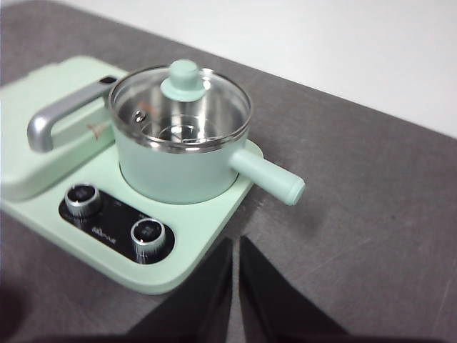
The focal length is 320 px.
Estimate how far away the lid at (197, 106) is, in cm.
35.7
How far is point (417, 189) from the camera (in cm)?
53.1
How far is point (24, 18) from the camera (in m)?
0.79
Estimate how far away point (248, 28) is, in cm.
73.0
